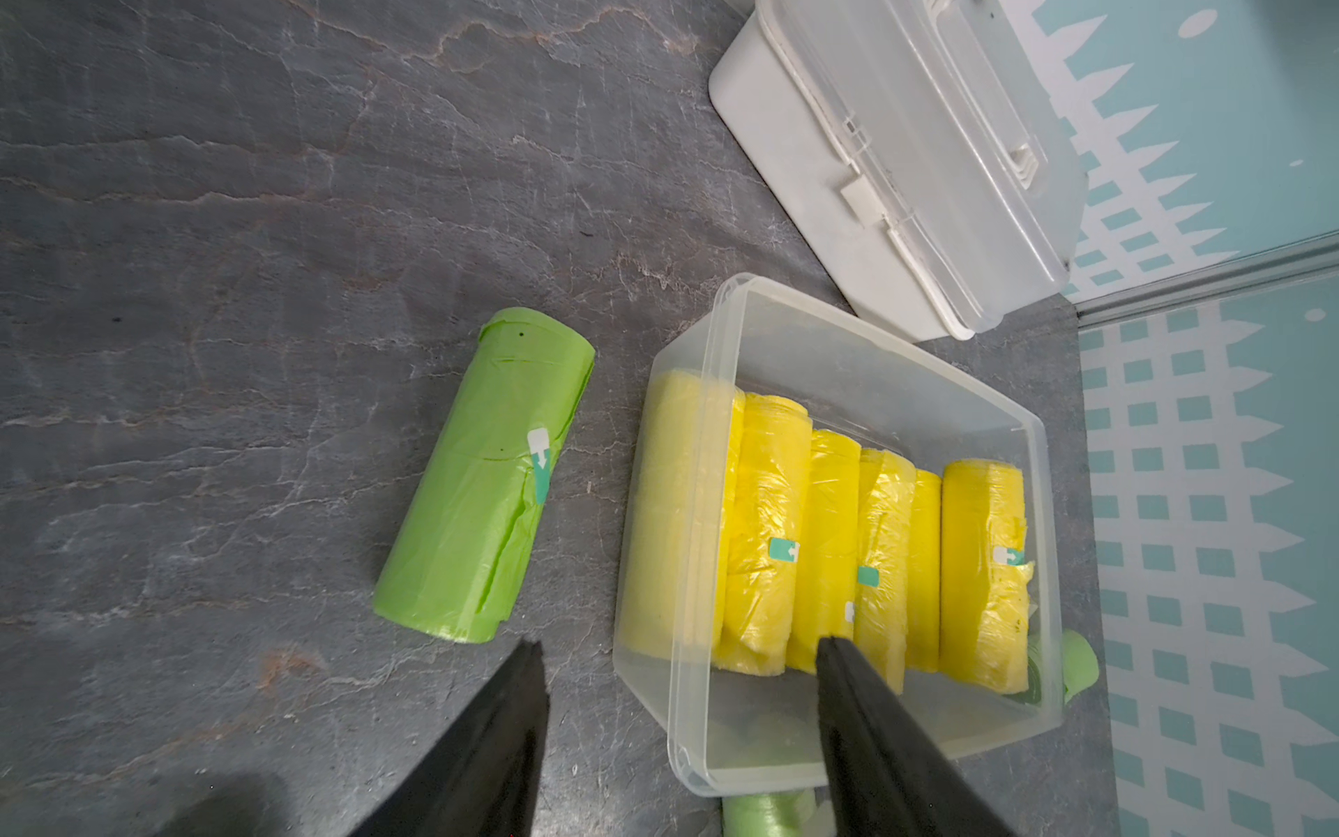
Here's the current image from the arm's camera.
Input: Which way does the green roll at pixel (457,562) slide in the picture if it's pulled toward the slim yellow roll at pixel (987,568), right or left?
Output: right
Input: Suppose a radar at the camera lens pinged once. Would the echo off the slim yellow roll at pixel (987,568) arrive after the echo off the green roll at pixel (457,562)?
Output: yes
Input: Seen from in front of a backlit sign showing this photo, does the slim yellow roll at pixel (987,568) appear to the right or left of the green roll at pixel (457,562)?
Output: right
